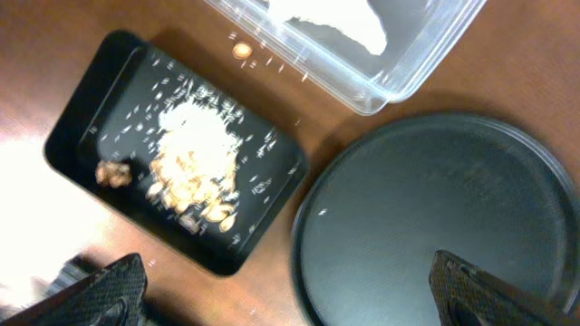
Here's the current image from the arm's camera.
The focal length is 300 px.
(1) What's the camera's distance to the spot at (542, 247)?
Solution: 37.7 cm
(2) Tell me the distance from the viewpoint to the spot at (140, 191).
Solution: 38.1 cm
(3) Measure the spot at (199, 119) to the spot at (140, 191), straight line.
Solution: 12.3 cm
(4) how far the spot at (270, 74) from the spot at (292, 169)
Solution: 12.1 cm
(5) How far back from the lens is the spot at (292, 169)?
Solution: 37.3 cm
(6) Along the viewing direction, how far away is the spot at (227, 270)?
Solution: 36.6 cm
(7) How far away from the viewer does the spot at (199, 119) sit?
Solution: 36.8 cm
(8) What's the range from the camera to the spot at (270, 74)?
Solution: 36.4 cm
